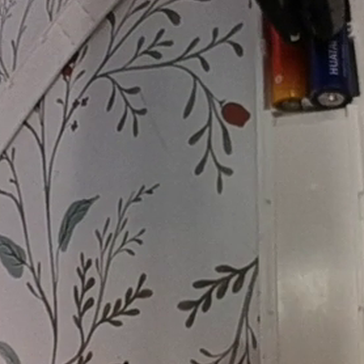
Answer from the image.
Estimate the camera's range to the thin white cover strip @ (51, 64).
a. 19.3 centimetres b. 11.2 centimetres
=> a. 19.3 centimetres
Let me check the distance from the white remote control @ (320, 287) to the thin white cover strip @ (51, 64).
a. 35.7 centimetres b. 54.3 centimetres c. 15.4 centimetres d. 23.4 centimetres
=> c. 15.4 centimetres
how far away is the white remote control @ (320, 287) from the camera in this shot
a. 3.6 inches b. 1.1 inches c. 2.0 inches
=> a. 3.6 inches
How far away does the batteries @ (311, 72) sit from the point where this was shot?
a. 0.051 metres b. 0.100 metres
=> b. 0.100 metres
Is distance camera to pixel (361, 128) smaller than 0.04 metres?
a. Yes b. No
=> b. No
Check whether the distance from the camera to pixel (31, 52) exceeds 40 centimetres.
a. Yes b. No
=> b. No
